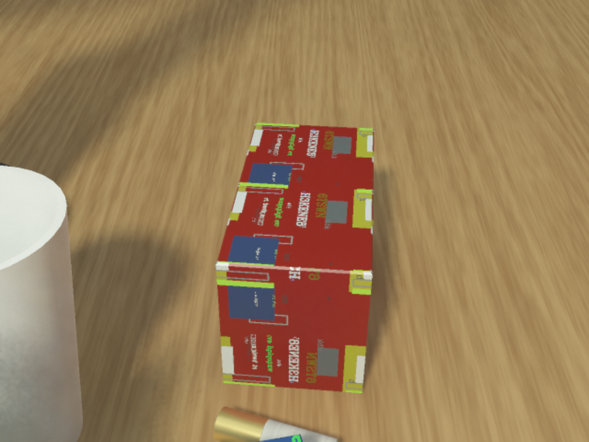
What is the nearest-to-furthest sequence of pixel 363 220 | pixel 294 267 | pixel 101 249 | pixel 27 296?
1. pixel 27 296
2. pixel 294 267
3. pixel 363 220
4. pixel 101 249

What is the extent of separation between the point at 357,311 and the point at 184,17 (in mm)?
480

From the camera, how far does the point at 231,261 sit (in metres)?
0.31

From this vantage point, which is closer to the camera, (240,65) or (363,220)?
(363,220)

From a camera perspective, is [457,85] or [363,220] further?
[457,85]

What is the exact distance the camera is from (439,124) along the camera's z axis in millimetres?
552

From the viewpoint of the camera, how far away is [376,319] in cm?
38.5

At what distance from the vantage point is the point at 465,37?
2.251ft

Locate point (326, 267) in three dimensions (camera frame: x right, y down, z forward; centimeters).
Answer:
(1.3, 1.9, 30.7)

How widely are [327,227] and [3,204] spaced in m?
0.13

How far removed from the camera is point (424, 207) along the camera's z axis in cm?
46.6

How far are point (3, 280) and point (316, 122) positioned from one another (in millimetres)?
340

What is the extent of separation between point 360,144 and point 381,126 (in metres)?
0.17

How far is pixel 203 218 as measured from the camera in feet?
1.49

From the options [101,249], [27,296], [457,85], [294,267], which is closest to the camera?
[27,296]

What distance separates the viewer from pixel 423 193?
47.8cm

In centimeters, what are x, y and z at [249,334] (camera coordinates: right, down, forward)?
(-1.9, 4.9, 32.9)

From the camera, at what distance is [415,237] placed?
44.1 cm

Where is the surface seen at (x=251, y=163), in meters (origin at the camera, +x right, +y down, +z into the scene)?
(-0.021, -0.028, 0.371)

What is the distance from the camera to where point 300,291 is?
1.025 ft

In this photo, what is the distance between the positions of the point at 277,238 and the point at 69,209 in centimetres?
18.9

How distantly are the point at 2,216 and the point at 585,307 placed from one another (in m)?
0.28
